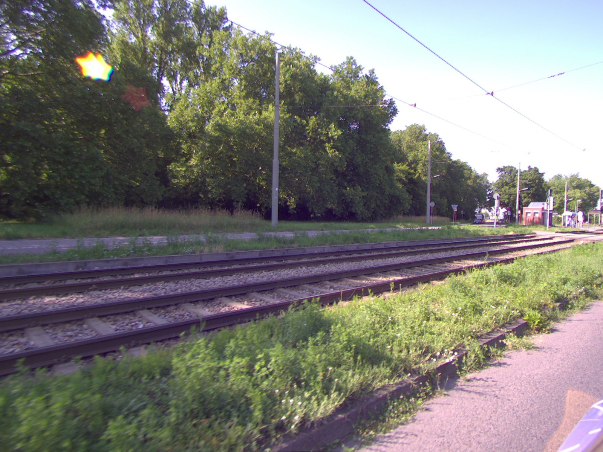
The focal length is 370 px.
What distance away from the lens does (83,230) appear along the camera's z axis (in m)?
14.0

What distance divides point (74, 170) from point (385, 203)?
3997 centimetres

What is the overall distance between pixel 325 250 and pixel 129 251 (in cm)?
669

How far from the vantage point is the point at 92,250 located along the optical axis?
8809mm

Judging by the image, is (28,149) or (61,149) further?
(61,149)

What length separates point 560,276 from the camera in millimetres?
7653

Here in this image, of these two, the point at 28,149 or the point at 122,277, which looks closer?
the point at 122,277

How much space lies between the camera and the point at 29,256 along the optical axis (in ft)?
27.0

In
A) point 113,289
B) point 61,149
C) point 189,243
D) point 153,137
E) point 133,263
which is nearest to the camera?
point 113,289

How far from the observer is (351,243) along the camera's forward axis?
15.3m

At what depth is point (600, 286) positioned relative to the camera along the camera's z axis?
325 inches

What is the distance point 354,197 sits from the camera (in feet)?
144

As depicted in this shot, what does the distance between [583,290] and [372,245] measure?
29.1 feet

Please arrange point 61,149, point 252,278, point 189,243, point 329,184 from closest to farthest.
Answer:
point 252,278 → point 189,243 → point 61,149 → point 329,184

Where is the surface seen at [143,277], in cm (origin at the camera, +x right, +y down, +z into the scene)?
(-292, 91, 698)

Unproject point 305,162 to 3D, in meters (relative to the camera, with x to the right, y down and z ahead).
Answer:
(0.47, -6.21, 37.97)

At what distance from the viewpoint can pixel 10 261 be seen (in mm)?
7798

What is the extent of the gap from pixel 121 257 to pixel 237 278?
10.8ft

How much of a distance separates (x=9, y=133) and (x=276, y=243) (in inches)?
673

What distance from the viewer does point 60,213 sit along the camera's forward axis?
21.3 metres

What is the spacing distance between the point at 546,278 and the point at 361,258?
17.4ft

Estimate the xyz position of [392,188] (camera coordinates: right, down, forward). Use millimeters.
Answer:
(13330, -5288, 54376)

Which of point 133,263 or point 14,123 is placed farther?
point 14,123
